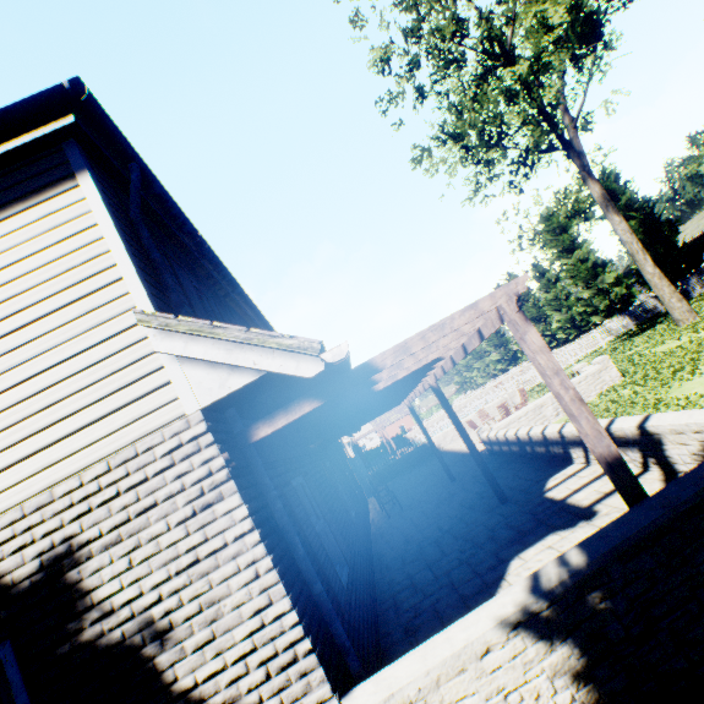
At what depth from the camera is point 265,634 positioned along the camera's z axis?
10.3 ft

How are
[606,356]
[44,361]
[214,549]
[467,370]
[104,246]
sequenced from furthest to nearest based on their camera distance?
[467,370] > [606,356] > [104,246] > [44,361] > [214,549]

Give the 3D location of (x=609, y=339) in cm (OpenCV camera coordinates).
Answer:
(1832, -85, 2731)

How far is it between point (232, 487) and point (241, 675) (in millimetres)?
1428

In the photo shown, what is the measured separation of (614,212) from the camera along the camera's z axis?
17.9 metres

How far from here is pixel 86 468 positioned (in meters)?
3.50

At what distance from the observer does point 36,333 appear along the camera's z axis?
149 inches

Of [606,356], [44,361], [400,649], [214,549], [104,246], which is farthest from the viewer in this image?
[606,356]

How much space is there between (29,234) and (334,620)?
480 cm

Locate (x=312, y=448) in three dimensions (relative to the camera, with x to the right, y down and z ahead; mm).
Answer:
(-904, 2259, 9105)

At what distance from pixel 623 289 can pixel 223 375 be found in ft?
134

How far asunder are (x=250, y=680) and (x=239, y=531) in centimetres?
110

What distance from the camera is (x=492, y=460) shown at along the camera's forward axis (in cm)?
1235

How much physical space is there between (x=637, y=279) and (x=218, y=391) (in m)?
37.6

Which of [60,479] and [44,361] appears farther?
[44,361]

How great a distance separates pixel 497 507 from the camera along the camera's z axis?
8.01 m

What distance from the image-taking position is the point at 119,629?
3192 mm

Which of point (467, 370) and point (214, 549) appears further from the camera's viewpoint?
point (467, 370)

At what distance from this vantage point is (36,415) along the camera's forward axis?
11.9ft

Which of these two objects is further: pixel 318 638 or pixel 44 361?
pixel 44 361

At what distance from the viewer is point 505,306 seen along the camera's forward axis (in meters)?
3.96

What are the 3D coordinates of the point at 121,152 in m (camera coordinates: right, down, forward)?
(-2.65, -2.30, 4.66)

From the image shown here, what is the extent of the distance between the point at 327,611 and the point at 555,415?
11.9 metres
